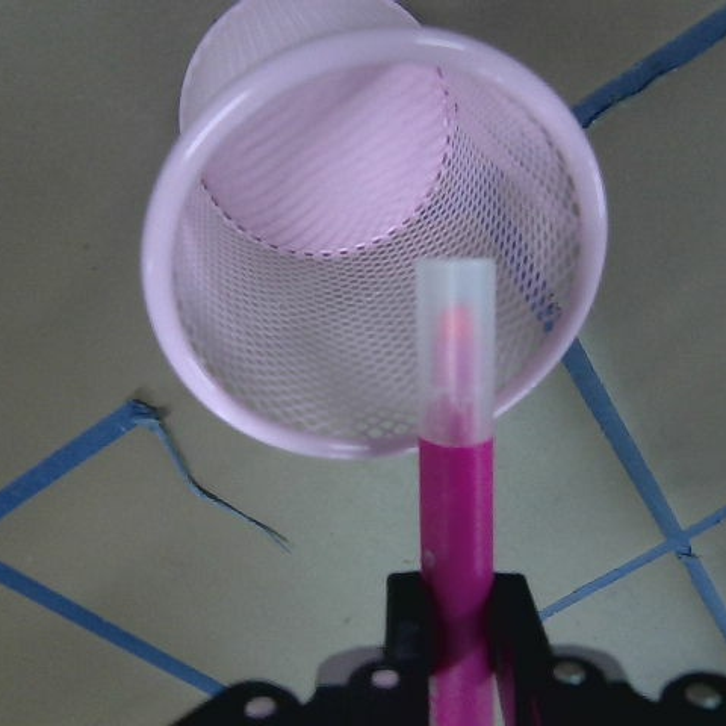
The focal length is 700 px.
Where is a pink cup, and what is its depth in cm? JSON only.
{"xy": [263, 341], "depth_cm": 17.0}
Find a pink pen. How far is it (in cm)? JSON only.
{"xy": [459, 483], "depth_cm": 14.2}
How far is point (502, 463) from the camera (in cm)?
31.4
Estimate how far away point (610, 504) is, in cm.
34.8
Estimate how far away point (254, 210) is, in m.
0.216
